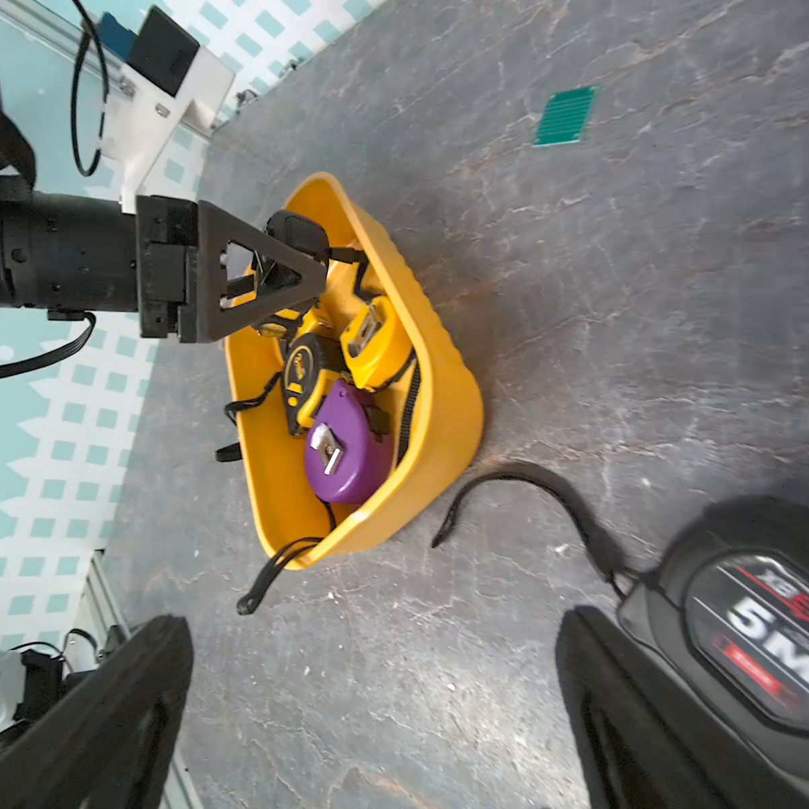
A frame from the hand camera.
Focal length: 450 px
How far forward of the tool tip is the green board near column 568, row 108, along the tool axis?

24.1 centimetres

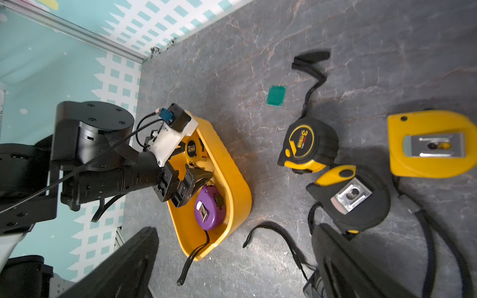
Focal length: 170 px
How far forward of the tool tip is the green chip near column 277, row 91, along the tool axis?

21.7 centimetres

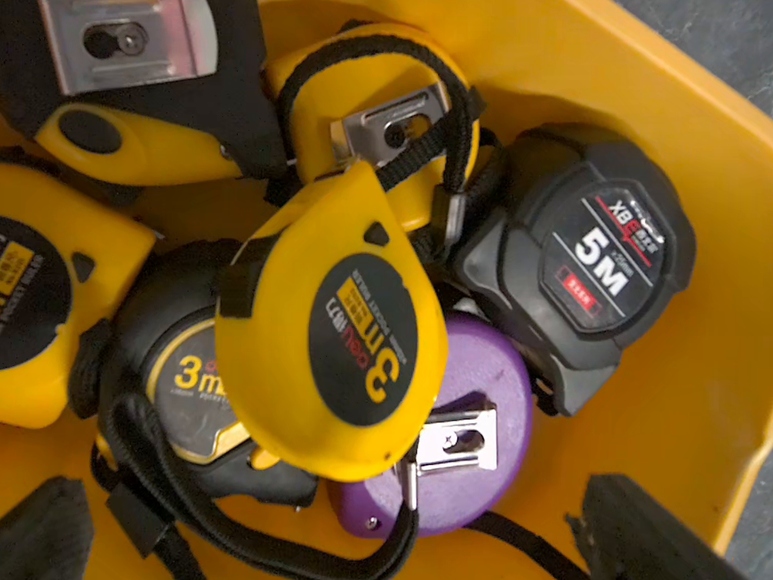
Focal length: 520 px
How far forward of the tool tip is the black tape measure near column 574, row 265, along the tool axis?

6.7 centimetres

